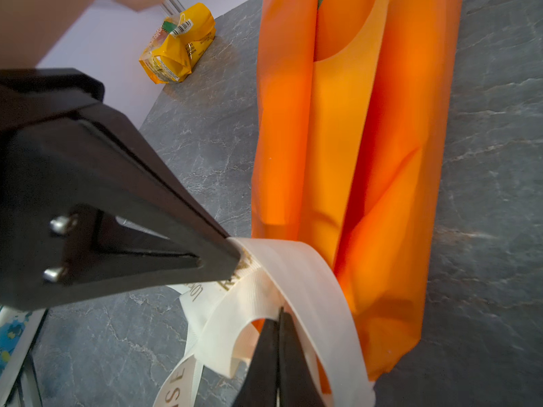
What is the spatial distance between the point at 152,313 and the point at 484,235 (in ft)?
0.953

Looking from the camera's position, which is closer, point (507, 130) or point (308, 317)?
point (308, 317)

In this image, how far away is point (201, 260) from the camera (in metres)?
0.103

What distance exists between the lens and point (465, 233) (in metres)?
0.129

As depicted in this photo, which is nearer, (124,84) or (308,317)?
(308,317)

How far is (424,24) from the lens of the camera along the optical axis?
100mm

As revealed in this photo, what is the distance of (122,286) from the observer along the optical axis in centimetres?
9.5

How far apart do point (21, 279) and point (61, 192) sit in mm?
36

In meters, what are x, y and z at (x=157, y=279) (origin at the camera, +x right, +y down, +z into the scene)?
(-0.048, 0.030, 0.100)

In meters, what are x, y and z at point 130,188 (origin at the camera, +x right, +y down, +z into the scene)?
(-0.047, -0.005, 0.077)

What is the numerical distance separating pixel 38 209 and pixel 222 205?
0.188 meters

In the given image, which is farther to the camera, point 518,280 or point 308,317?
point 518,280

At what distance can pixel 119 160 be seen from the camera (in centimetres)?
8.2

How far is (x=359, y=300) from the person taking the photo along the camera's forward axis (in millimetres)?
89

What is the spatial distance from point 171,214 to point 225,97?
1.026 ft

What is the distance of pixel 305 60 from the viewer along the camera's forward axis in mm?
154

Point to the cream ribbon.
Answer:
[303,268]

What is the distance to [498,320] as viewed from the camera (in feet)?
0.360
